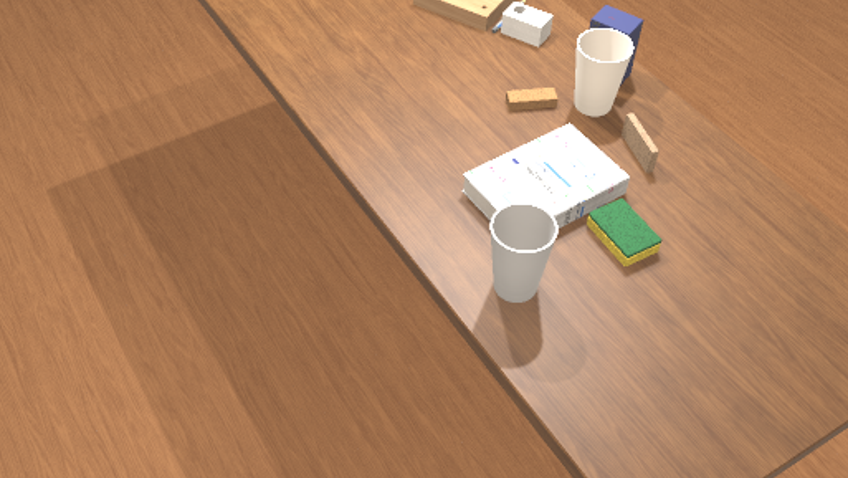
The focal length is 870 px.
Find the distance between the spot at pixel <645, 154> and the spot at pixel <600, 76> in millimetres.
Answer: 128
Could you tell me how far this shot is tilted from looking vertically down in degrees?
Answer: 41
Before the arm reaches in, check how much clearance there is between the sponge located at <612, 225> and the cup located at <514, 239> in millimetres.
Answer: 108
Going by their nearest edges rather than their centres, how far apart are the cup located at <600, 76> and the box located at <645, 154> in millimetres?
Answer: 43
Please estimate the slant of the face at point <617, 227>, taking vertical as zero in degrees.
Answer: 89
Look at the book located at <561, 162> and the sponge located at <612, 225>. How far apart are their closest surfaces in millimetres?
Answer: 14
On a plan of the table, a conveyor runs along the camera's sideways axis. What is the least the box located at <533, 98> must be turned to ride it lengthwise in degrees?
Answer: 7
